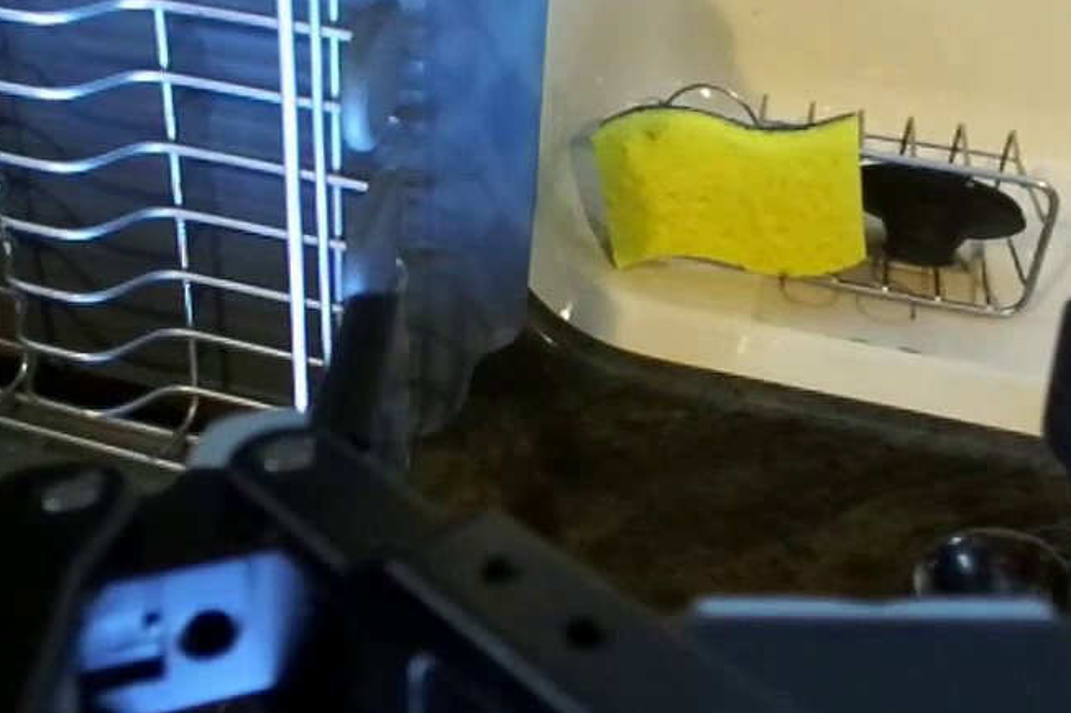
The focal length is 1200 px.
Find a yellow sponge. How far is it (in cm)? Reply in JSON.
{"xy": [731, 194], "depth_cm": 53.4}
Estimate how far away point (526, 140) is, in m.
0.468
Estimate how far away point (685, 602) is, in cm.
58.8
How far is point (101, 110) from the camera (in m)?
0.491
